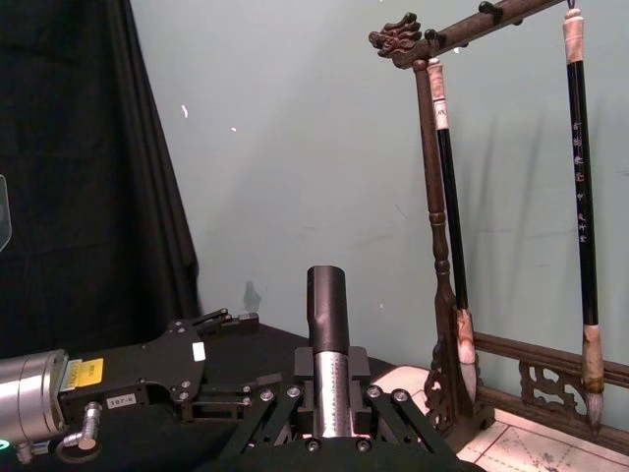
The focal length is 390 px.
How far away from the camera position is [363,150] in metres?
0.479

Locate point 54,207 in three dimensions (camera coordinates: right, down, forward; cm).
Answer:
(-53.3, -5.8, 79.4)

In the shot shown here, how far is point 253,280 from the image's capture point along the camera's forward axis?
72.1 cm

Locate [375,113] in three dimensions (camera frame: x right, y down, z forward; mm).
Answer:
(75, -144, 455)

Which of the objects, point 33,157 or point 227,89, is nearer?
point 227,89

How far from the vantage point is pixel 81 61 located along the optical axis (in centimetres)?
83.4

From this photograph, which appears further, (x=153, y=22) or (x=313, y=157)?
(x=153, y=22)

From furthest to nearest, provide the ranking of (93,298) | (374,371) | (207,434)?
1. (93,298)
2. (374,371)
3. (207,434)

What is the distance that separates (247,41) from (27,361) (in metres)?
0.530

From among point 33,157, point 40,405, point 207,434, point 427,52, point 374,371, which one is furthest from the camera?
point 33,157

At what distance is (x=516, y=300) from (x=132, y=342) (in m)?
0.820

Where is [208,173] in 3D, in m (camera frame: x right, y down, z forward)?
(-0.205, -0.124, 0.769)

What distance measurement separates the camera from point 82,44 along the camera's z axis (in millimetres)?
836

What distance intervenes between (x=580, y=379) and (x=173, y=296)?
784 millimetres

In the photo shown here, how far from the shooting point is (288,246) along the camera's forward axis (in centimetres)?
62.2

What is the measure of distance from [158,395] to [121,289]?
683 mm

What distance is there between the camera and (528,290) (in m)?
0.361

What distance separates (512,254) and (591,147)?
0.112m

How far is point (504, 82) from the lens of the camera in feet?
1.125

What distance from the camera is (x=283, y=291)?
65.6cm

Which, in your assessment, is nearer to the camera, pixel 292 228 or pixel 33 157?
pixel 292 228

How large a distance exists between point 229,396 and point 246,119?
1.618 feet

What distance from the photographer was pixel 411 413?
0.418 ft
